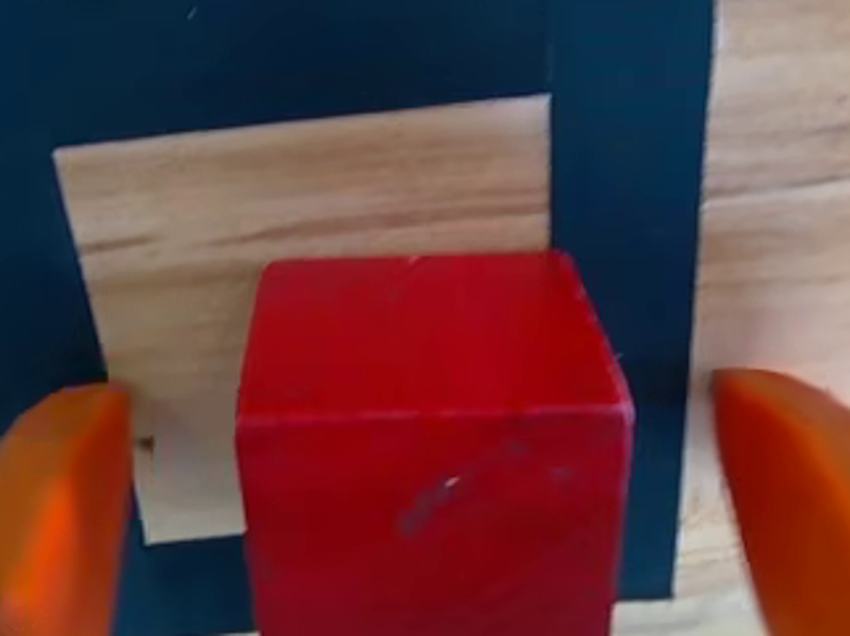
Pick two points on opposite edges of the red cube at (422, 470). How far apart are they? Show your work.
True size ≈ 3.9 cm
Edge pixels: (242, 476), (627, 464)
Size in the image = √((627 - 242)² + (476 - 464)²) = 385 px
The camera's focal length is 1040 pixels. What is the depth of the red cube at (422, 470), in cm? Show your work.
Depth = focal length · true size / size in the image = 1040 · 3.9 / 385 = 10.5 cm
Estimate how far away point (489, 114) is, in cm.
12.9
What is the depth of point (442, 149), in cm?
13.1
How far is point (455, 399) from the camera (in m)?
0.104
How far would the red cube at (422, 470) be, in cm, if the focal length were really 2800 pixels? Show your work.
Depth = focal length · true size / size in the image = 2800 · 3.9 / 385 = 28.4 cm
